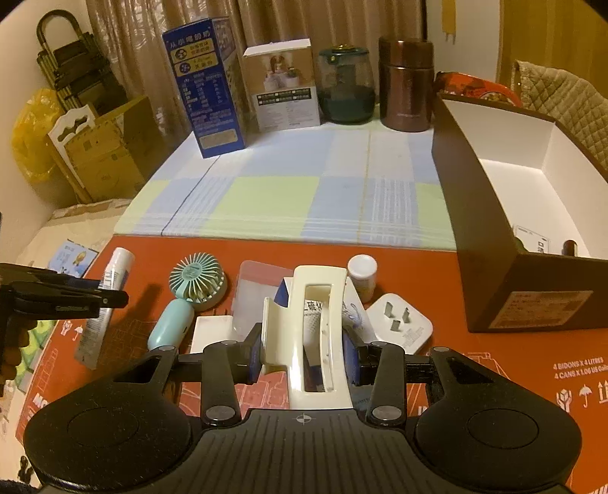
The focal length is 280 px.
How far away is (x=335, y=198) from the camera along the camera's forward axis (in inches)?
15.50

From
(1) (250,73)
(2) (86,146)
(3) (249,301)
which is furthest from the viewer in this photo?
(2) (86,146)

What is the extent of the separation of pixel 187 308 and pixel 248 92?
0.454m

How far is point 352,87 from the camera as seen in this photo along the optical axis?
19.11 inches

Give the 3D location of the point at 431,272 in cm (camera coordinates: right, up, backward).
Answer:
(14.4, -1.0, -29.5)

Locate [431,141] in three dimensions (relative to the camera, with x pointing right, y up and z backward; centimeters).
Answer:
(25.0, 23.5, -47.5)

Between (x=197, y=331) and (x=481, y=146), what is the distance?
0.515m

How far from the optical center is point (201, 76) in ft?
1.318

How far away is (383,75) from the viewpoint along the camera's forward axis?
1.476ft

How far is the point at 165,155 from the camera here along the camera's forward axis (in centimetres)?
118.1

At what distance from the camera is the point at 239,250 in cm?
35.7

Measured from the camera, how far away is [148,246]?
0.395 metres

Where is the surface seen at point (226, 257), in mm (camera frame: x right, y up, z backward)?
(-95, 6, -353)

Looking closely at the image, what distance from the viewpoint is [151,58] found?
3.900ft

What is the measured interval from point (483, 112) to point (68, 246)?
1.132 m

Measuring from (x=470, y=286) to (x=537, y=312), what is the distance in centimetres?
7.9

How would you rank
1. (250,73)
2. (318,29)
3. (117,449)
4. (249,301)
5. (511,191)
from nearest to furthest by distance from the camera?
(117,449)
(249,301)
(511,191)
(250,73)
(318,29)

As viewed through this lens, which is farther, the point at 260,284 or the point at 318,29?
the point at 318,29

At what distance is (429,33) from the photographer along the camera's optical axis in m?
0.876

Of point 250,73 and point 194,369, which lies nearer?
point 194,369

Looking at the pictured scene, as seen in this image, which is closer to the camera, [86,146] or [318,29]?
[86,146]

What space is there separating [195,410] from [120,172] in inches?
45.24

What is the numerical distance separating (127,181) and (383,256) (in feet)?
3.809
